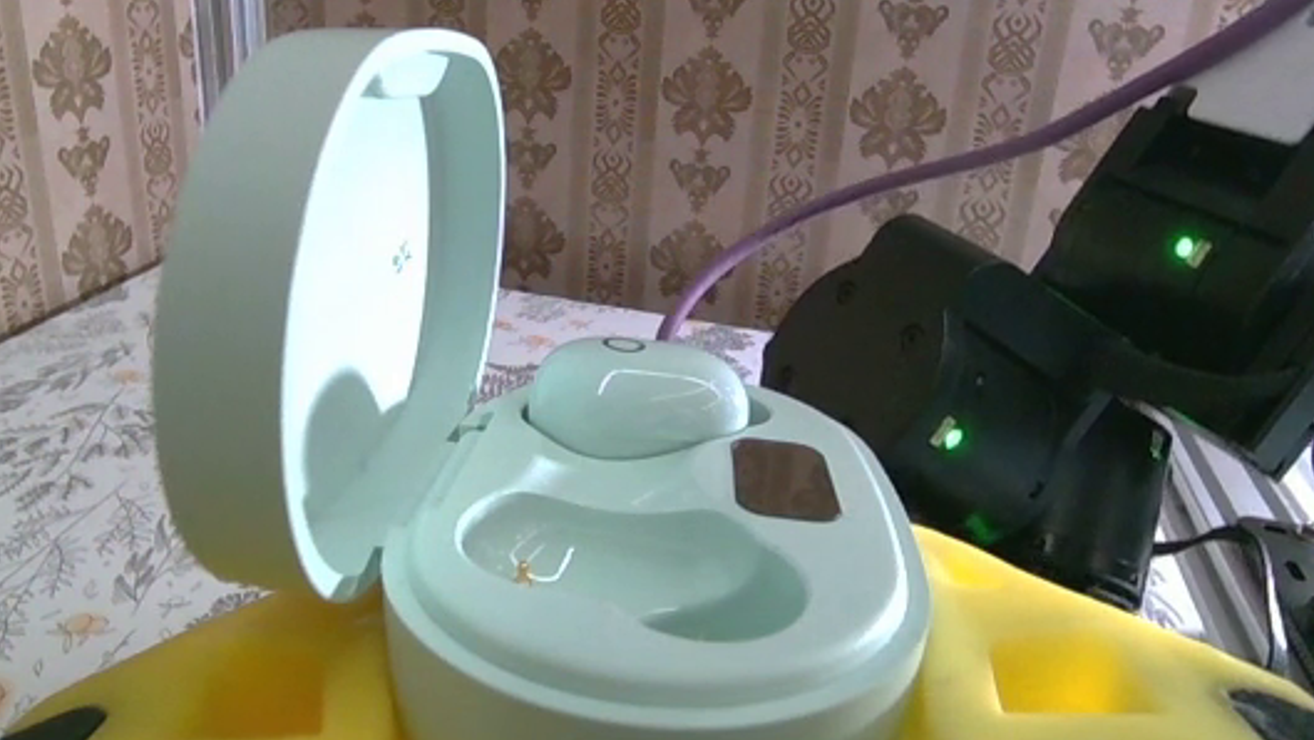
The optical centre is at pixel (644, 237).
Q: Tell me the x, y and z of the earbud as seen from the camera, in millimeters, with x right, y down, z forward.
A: [-3, 14, 87]
